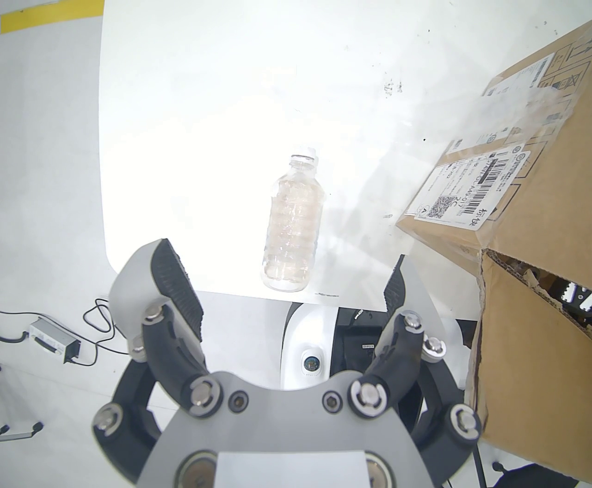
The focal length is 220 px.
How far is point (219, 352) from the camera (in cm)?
108.6
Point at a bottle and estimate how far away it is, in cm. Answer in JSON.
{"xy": [292, 226], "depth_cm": 27.1}
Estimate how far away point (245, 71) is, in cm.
28.2
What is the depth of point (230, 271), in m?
0.34
